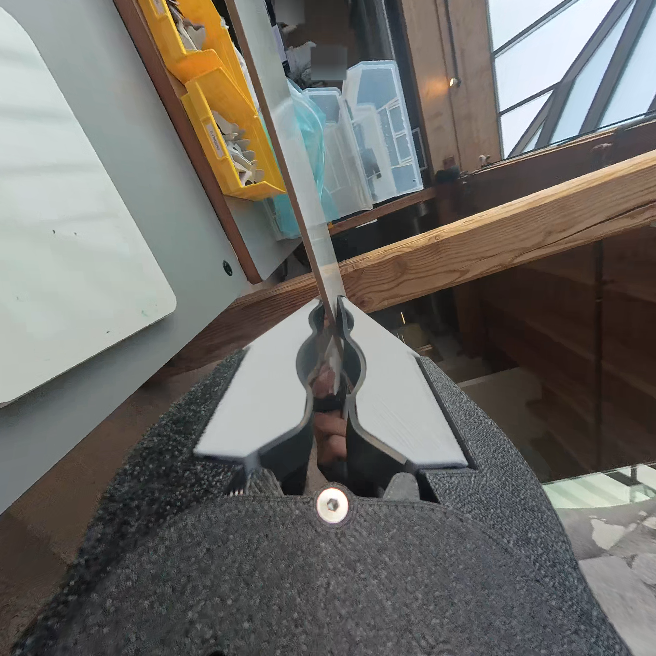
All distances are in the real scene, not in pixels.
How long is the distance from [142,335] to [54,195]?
154 millimetres

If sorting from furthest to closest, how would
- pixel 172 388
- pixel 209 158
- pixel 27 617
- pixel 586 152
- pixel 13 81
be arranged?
pixel 586 152 > pixel 172 388 > pixel 27 617 > pixel 209 158 > pixel 13 81

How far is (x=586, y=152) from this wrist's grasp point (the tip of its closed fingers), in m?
3.52

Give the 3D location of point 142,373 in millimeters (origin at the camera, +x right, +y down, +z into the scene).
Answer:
(-210, 52, 311)

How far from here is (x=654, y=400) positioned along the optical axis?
2.53 metres

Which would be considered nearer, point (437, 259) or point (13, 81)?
point (13, 81)

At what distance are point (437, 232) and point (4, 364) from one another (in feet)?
3.30

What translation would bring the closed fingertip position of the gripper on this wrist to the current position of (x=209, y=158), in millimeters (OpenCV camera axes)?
(-251, -345, 432)

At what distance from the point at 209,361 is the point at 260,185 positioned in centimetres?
71.8

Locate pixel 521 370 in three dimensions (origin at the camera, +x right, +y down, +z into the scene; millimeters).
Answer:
(3324, 729, 4718)

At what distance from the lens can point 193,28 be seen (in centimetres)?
65.3

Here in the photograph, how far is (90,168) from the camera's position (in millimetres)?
304

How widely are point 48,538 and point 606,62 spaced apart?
6368mm

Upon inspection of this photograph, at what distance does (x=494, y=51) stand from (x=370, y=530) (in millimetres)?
6851

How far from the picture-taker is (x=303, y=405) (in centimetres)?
7.6

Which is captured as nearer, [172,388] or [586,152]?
[172,388]

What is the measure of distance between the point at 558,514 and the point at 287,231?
0.90 meters

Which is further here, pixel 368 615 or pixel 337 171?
pixel 337 171

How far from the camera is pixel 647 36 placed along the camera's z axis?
9.781ft

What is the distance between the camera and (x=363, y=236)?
4431mm

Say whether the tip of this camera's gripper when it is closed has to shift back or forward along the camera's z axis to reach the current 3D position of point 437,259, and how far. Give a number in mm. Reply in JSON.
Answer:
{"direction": "forward", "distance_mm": 747}

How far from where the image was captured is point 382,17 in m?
4.46

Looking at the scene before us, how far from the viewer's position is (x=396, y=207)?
4.81 meters

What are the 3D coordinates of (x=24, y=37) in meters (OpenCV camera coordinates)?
(-0.304, -0.291, 0.275)

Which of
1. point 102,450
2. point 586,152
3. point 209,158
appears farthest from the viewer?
point 586,152

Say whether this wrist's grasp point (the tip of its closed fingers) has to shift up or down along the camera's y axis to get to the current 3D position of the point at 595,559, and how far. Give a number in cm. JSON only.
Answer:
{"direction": "down", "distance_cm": 23.3}

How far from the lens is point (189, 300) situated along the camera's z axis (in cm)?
43.7
